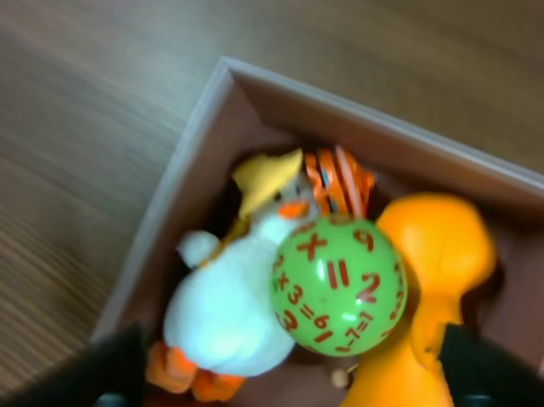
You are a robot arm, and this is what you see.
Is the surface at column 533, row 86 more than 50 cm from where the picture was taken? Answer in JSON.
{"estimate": false}
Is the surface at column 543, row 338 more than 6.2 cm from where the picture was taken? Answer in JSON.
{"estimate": true}
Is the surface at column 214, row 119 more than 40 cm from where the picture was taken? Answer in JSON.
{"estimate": false}
